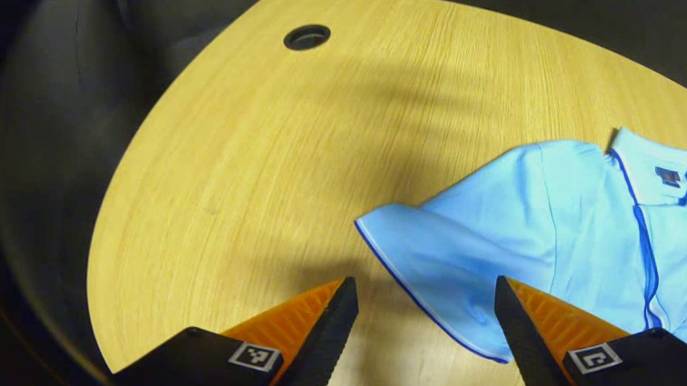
Work out how far point <385, 45> is from the camera's viewpoint. Give it in inches. Round it. Return JSON.
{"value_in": 11}
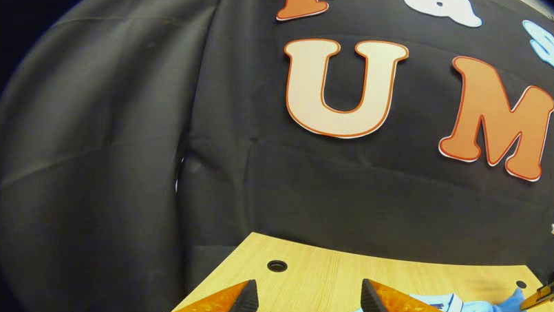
Work out how far the shirt @ <476, 308> is from the camera's viewpoint. Give it in inches. Round it. Return JSON.
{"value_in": 9}
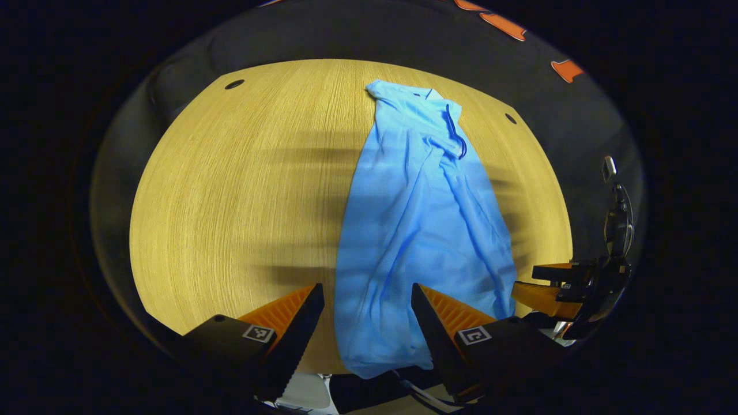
Work out how far the pale wooden desk @ <242, 190> is from the camera's viewpoint. Give it in inches. Round it. Return JSON.
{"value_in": 8}
